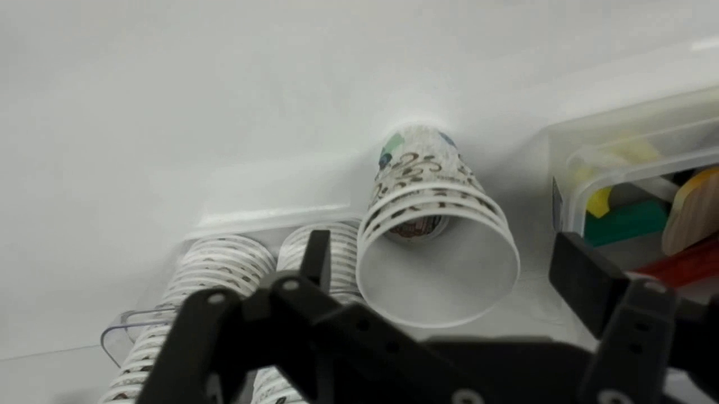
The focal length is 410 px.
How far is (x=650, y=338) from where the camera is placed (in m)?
0.087

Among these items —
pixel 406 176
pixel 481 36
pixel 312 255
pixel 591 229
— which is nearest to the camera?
pixel 312 255

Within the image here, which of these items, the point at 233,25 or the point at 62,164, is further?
the point at 62,164

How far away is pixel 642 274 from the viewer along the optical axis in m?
0.329

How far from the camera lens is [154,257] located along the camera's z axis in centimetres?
41.3

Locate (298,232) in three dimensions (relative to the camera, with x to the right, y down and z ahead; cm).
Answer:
(-5.7, 2.6, 37.1)

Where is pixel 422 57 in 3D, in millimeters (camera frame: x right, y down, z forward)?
(43, -104, 292)

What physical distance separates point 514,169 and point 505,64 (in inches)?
3.53

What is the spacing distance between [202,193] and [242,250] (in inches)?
2.42

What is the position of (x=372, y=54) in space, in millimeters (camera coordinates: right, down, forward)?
(7, -106, 291)

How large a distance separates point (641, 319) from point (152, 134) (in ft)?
1.131

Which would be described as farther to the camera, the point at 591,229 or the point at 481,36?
the point at 591,229

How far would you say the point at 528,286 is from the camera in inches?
16.57

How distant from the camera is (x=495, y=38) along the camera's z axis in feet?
0.929

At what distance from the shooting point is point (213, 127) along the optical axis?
1.078ft

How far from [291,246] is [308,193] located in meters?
0.049

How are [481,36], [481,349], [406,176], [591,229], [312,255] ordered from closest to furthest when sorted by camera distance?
1. [481,349]
2. [312,255]
3. [406,176]
4. [481,36]
5. [591,229]

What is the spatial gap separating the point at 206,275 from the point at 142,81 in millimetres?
159

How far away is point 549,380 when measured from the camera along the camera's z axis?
0.084 meters

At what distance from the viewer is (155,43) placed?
11.50 inches

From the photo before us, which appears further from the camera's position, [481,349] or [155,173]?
[155,173]

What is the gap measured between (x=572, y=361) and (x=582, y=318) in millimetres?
55

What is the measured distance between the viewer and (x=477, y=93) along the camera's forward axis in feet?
1.004
